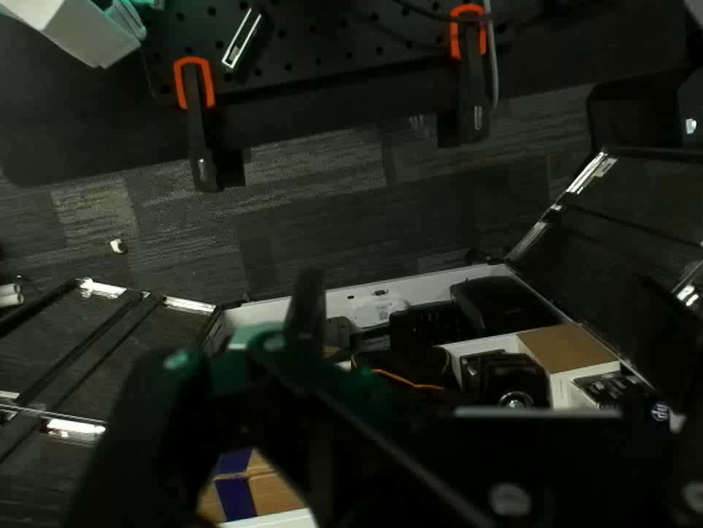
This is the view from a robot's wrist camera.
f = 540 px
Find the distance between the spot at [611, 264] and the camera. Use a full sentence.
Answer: The spot at [611, 264] lies at roughly 110.6 centimeters from the camera.
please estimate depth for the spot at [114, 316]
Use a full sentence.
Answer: The range from the camera to the spot at [114, 316] is 140.7 centimeters.
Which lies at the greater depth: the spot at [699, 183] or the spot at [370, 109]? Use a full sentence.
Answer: As for the spot at [699, 183] and the spot at [370, 109], the farther away is the spot at [699, 183].
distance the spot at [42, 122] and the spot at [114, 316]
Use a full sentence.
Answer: As the crow flies, the spot at [42, 122] to the spot at [114, 316] is 108.3 centimeters.
